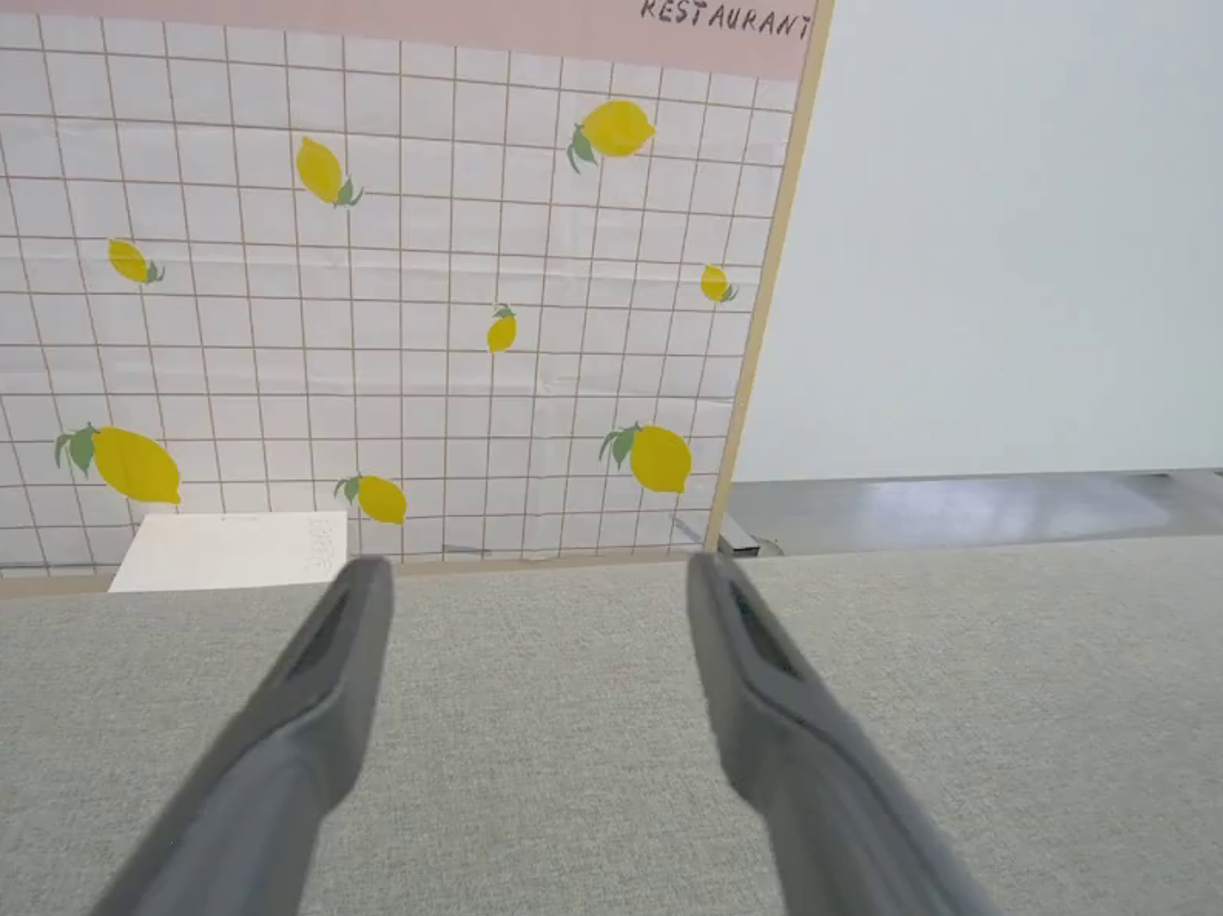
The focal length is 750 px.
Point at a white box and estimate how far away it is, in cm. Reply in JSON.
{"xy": [225, 552], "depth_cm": 77.5}
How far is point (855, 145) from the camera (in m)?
0.93
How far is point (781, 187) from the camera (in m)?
0.77
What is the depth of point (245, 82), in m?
0.64
